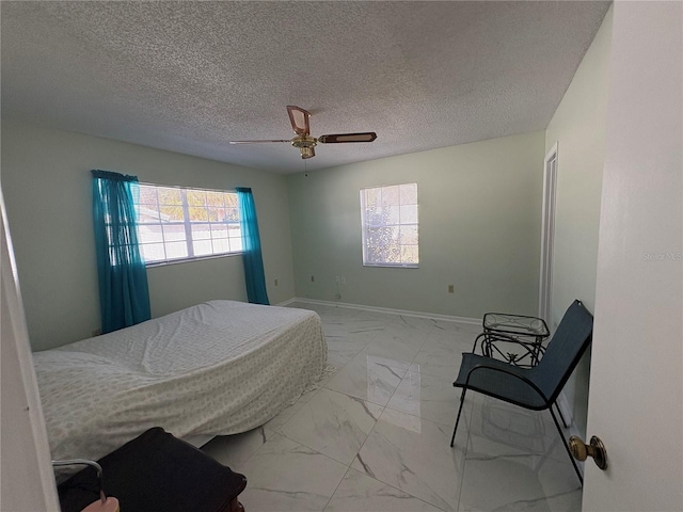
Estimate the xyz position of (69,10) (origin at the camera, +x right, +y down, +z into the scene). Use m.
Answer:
(-1.21, -1.09, 1.19)

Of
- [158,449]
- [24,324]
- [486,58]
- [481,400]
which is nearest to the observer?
[24,324]

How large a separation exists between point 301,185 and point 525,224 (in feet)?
11.4

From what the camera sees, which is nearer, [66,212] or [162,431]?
[162,431]

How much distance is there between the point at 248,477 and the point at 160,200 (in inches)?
122

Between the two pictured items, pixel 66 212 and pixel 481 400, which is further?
pixel 66 212

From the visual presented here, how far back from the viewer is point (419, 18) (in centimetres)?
134

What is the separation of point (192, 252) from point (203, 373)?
7.78ft

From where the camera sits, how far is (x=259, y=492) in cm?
146

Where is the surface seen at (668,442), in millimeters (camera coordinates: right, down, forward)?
(519, 295, 423)

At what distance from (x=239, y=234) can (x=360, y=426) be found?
3270 millimetres

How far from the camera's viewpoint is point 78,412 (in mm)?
1235

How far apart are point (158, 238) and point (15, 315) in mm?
3456

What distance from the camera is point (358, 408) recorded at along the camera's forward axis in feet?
6.86

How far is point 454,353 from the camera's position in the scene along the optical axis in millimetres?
2869

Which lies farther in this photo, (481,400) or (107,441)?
(481,400)

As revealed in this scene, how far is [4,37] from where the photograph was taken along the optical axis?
132cm

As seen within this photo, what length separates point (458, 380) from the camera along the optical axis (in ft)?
5.82

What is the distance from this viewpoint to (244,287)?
4.25 metres

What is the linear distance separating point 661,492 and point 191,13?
6.84ft

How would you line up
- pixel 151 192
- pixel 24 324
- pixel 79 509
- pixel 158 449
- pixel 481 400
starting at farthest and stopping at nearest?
pixel 151 192
pixel 481 400
pixel 158 449
pixel 79 509
pixel 24 324

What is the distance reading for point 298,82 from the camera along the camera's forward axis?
1.83 meters

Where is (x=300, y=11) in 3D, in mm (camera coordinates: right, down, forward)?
(-194, -1154, 1256)
